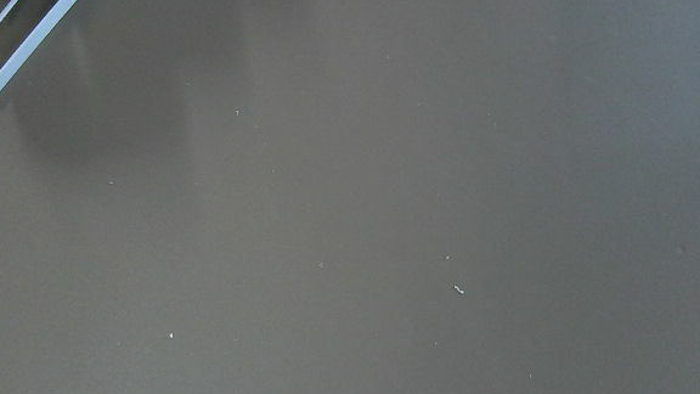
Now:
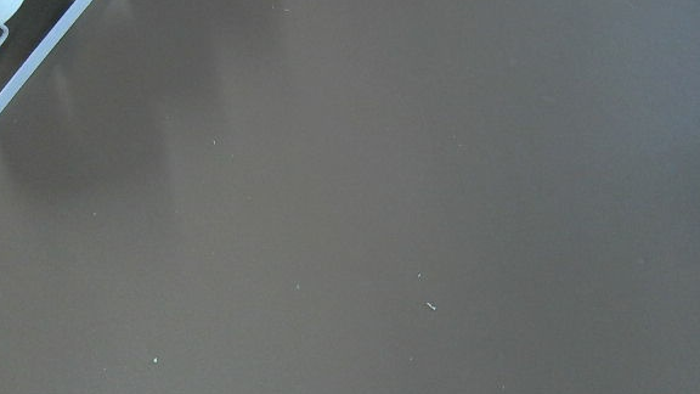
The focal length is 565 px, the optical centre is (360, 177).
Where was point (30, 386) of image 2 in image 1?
[42, 358]
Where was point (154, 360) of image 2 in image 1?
[170, 335]
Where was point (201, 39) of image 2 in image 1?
[225, 4]
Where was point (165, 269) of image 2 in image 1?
[183, 243]
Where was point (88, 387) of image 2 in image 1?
[101, 361]
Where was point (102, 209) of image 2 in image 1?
[119, 179]
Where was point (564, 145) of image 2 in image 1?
[602, 127]
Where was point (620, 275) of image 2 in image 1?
[653, 264]
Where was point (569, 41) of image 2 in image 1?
[612, 18]
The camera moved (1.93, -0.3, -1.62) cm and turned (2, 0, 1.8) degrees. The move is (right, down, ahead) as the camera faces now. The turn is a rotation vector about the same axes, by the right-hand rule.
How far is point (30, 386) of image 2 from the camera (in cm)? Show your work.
Match in image 1: (42, 358)
Lens distortion: small
With the camera's turn undone = (42, 358) rotated by (-2, 0, -1.8) degrees = (44, 390)
Parallax in x = 44 - 30 = 14 px
Pixels from centre = 44 - 360 = -316 px
Depth = (focal length * move right - pixels from centre * move ahead) / parallax = (565 * 1.93 - (-316) * (-1.62)) / 14 = (1090.45 - 511.92) / 14 = 578.53 / 14 = 41.3 cm
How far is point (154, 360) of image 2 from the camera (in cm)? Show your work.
Match in image 1: (170, 335)
Lens distortion: small
With the camera's turn undone = (170, 335) rotated by (-2, 0, -1.8) degrees = (173, 362)
Parallax in x = 173 - 154 = 19 px
Pixels from centre = 173 - 360 = -187 px
Depth = (focal length * move right - pixels from centre * move ahead) / parallax = (565 * 1.93 - (-187) * (-1.62)) / 19 = (1090.45 - 302.94) / 19 = 787.51 / 19 = 41.4 cm
